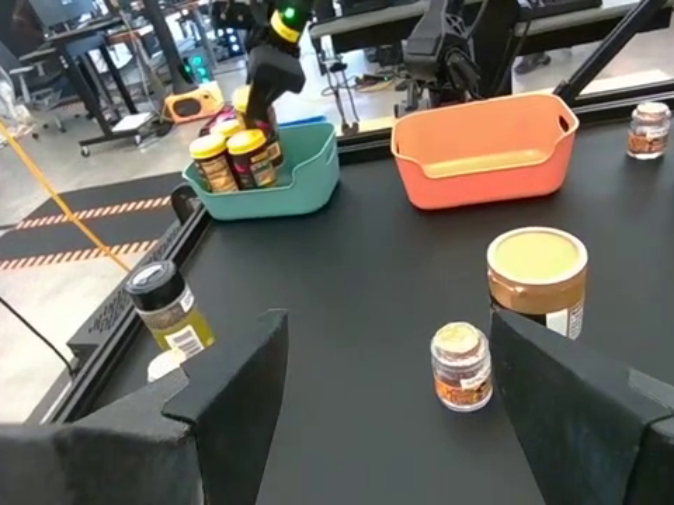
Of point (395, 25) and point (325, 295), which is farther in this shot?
point (395, 25)

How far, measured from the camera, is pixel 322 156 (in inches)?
23.63

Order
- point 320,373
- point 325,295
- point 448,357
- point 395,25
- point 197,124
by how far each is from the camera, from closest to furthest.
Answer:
1. point 448,357
2. point 320,373
3. point 325,295
4. point 395,25
5. point 197,124

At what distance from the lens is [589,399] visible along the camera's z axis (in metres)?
0.067

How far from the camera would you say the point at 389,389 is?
36.2 centimetres

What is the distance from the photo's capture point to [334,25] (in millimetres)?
1016

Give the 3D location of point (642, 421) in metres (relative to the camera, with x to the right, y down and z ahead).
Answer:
(0.040, 0.022, 0.057)

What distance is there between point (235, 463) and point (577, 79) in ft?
2.343

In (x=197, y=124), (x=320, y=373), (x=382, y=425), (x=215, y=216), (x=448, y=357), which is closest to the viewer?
(x=448, y=357)

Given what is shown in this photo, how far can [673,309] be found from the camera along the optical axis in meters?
0.358

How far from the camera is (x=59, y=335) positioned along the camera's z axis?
6.646 feet

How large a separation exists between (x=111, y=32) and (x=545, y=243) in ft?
14.349

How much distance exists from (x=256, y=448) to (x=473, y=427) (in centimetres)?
27.6

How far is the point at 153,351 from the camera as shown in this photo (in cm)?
46.4

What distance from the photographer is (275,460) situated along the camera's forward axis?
33.4cm

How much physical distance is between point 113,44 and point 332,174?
158.27 inches

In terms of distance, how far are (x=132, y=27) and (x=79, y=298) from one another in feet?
8.554

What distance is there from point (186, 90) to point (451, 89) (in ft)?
12.729

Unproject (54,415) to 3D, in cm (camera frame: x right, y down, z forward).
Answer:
(-24.7, 14.3, 40.0)

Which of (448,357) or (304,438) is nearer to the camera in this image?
(448,357)

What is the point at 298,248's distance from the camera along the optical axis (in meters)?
0.560

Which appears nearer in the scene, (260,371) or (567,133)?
(260,371)

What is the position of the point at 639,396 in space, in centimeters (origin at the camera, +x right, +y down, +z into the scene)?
(4.3, 2.0, 6.3)
